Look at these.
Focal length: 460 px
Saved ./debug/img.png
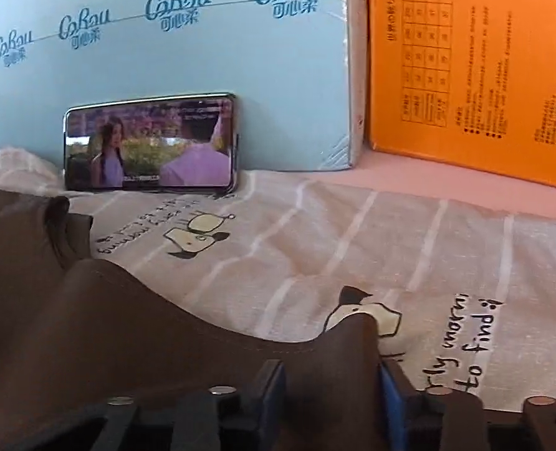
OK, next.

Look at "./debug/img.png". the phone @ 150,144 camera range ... 35 cm
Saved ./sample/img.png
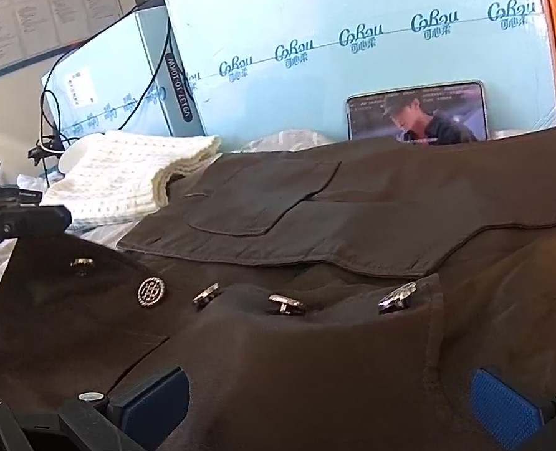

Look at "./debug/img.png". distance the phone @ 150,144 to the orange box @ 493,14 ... 27 cm
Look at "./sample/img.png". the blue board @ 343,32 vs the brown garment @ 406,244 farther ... the blue board
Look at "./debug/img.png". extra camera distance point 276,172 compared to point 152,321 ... 17 cm
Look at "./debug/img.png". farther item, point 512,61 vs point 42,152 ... point 42,152
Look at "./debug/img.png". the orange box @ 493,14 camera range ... 28 cm
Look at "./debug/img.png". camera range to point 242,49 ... 32 cm
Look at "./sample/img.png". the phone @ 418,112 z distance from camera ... 49 cm
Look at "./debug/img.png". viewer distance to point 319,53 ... 31 cm
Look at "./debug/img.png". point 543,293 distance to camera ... 21 cm
